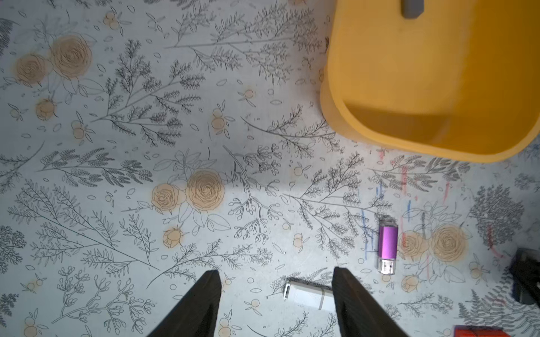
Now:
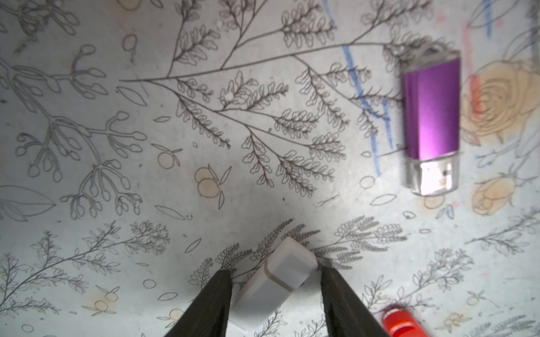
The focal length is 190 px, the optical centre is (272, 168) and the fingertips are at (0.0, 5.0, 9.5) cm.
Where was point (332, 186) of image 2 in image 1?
[347, 258]
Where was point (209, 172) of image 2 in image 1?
[300, 236]
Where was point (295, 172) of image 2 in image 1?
[334, 247]
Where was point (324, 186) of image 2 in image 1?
[343, 257]
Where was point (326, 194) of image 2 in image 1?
[343, 261]
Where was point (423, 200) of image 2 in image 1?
[382, 276]
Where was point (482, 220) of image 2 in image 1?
[405, 294]
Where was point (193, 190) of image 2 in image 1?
[291, 241]
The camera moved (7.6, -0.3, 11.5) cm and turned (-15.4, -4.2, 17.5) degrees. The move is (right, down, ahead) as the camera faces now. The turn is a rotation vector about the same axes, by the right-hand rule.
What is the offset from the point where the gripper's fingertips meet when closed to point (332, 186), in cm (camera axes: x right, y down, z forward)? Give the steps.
In image 1: (347, 258)
Lens distortion: small, but non-square pixels can throw off triangulation
Estimated depth: about 7.9 cm
Right of the camera = (x - centre x) * depth / focal length = (332 - 272) * 7.9 / 190 = 2.5 cm
Down from the camera = (y - centre y) * depth / focal length = (186 - 168) * 7.9 / 190 = 0.7 cm
Offset = (right, down, depth) - fingertips = (2.5, 0.7, 7.9) - (0.0, 5.0, 9.5) = (2.5, -4.3, -1.6) cm
Is that point where the fingertips would close? no
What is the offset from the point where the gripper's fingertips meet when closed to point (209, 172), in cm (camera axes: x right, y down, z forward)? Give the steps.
In image 1: (300, 236)
Lens distortion: small
Without the rotation = (300, 236) rotated by (15.4, 4.2, -17.5) degrees = (324, 171)
Shift in x = 324 - 209 = 115 px
Pixels from centre = 324 - 272 = 52 px
Depth = (focal length * move right - pixels from centre * move ahead) / shift = (190 * 7.6 - 52 * 11.5) / 115 = (1444 - 598) / 115 = 846 / 115 = 7.4 cm
Right of the camera = (x - centre x) * depth / focal length = (209 - 272) * 7.4 / 190 = -2.5 cm
Down from the camera = (y - centre y) * depth / focal length = (172 - 168) * 7.4 / 190 = 0.2 cm
Offset = (right, down, depth) - fingertips = (-2.5, 0.2, 7.4) - (0.0, 5.0, 9.5) = (-2.5, -4.8, -2.1) cm
Is that point where the fingertips would close? no
